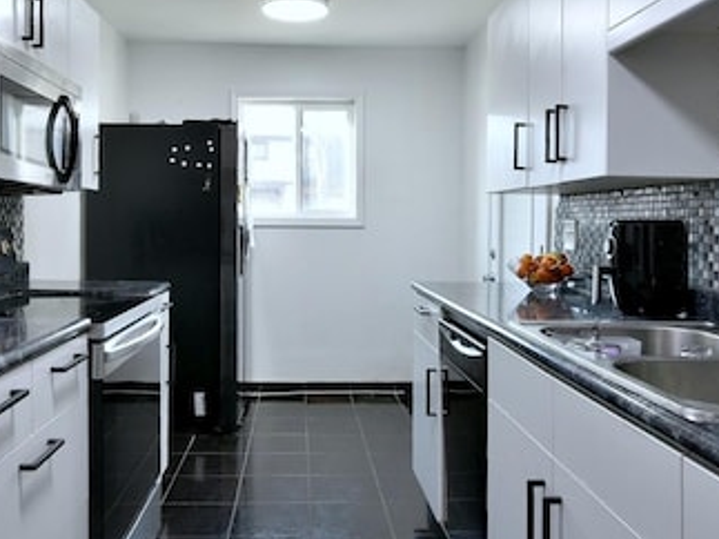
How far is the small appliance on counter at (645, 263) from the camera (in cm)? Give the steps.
Edge pixels: (649, 218), (649, 318)
Actual size ≈ 28.6 cm
Size in the image = 318 − 218 = 100 px
Focal length ≈ 730 px
Depth = focal length × actual size ÷ size in the image = 730 × 28.6 ÷ 100 = 208.8 cm
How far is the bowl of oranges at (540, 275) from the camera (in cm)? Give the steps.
Edge pixels: (514, 272), (574, 272)
Actual size ≈ 22.1 cm
Size in the image = 574 − 514 = 60 px
Depth = focal length × actual size ÷ size in the image = 730 × 22.1 ÷ 60 = 268.9 cm
